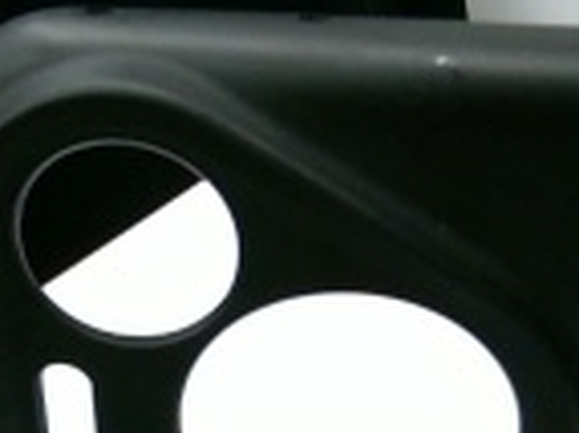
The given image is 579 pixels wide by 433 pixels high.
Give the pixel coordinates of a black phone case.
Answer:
(435,430)

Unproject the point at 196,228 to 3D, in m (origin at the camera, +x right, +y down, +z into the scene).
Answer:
(-0.053, 0.007, 0.497)

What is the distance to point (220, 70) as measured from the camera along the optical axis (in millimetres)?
68

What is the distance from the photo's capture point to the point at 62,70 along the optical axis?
6.7 cm

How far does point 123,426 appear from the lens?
2.98 inches

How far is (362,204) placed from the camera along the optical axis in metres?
0.070

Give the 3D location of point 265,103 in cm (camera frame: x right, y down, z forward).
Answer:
(-0.2, -0.9, 6.9)

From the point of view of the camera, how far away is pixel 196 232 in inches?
19.43

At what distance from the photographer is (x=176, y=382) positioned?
75 mm

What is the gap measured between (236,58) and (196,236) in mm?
425

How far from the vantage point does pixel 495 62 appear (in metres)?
0.068

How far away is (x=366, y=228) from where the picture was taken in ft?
0.231
